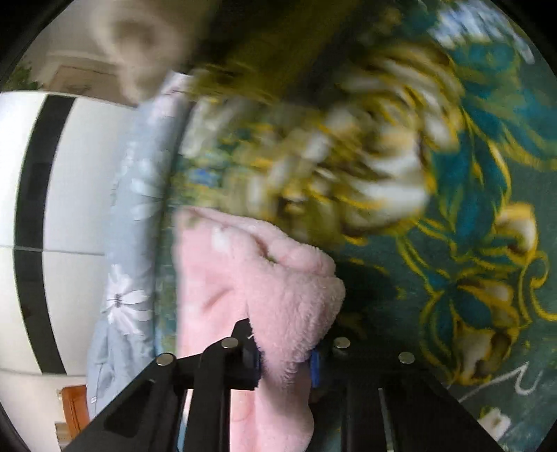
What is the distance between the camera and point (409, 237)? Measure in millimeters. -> 99 mm
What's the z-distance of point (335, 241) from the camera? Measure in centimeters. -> 12.8 cm
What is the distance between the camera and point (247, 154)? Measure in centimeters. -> 19.6 cm
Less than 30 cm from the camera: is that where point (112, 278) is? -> no
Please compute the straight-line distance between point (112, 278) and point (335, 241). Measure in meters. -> 0.492 m
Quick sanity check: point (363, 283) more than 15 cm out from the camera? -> no
